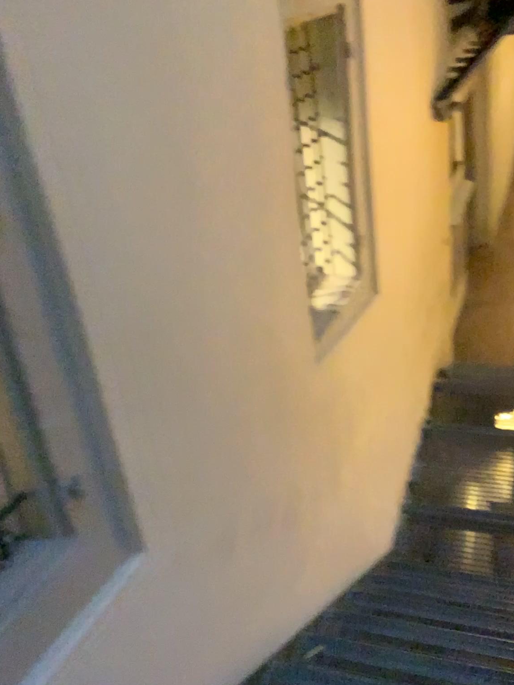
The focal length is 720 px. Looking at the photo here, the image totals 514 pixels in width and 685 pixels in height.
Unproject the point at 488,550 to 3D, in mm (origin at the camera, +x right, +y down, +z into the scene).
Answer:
(1300, 1170, 4058)

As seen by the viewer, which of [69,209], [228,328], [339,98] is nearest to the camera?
[69,209]

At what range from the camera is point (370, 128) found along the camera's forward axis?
12.3 ft

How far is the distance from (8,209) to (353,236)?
2.56m

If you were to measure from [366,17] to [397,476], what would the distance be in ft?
8.86

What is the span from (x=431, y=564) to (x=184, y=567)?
2199mm

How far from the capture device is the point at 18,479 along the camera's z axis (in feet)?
5.59

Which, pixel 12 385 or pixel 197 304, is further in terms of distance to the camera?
pixel 197 304

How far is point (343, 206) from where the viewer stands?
376 cm

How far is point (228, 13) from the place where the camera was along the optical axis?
2174 millimetres

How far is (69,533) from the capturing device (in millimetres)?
1740

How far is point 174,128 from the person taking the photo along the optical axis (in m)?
1.93

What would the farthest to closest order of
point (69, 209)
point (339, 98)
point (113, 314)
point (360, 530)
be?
1. point (360, 530)
2. point (339, 98)
3. point (113, 314)
4. point (69, 209)

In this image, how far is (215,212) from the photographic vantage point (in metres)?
2.19

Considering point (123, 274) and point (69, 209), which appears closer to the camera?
point (69, 209)

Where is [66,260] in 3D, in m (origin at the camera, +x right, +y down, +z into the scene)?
(-0.42, -0.18, 1.60)

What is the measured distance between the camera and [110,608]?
1780 mm

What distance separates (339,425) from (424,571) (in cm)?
98

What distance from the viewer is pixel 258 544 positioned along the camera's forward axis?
265 centimetres

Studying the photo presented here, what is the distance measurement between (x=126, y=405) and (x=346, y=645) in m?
1.59

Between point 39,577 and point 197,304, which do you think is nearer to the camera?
point 39,577

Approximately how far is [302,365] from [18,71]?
1.81 metres

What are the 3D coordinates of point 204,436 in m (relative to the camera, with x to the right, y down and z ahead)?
(-0.16, 0.29, 2.22)
